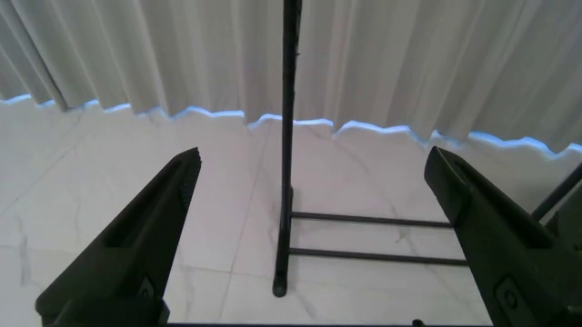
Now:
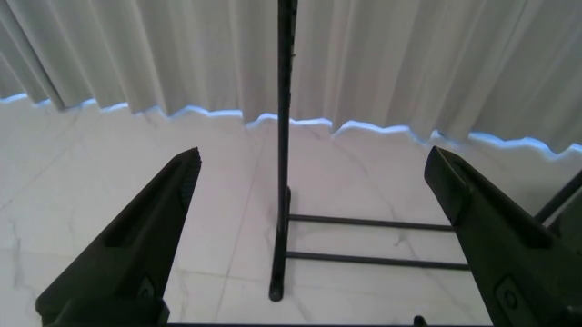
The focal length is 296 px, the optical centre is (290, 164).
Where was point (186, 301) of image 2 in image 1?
[192, 296]
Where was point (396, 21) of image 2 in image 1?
[396, 22]
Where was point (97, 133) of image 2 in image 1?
[101, 134]
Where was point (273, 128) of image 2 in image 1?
[275, 128]
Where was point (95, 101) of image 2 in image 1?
[97, 102]
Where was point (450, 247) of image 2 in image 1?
[450, 243]
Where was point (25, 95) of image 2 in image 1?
[29, 96]
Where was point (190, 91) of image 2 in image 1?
[192, 91]
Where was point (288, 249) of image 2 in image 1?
[291, 245]
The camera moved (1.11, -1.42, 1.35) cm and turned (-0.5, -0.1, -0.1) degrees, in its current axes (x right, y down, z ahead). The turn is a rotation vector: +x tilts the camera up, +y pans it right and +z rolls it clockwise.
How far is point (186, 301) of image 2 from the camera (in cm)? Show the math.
In image 1: (192, 296)
Lens distortion: small
Corrected for the turn = (192, 296) rotated by (0.5, 0.1, 0.1) degrees = (193, 293)
Disparity in y = 293 − 301 = -8 px, too small to triangulate
Depth ≈ 79.3 cm
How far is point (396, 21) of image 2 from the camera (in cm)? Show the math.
In image 1: (396, 22)
Lens distortion: small
Corrected for the turn = (396, 22) rotated by (0.5, 0.1, 0.1) degrees = (397, 19)
Disparity in y = 19 − 21 = -2 px, too small to triangulate
Depth ≈ 110.2 cm
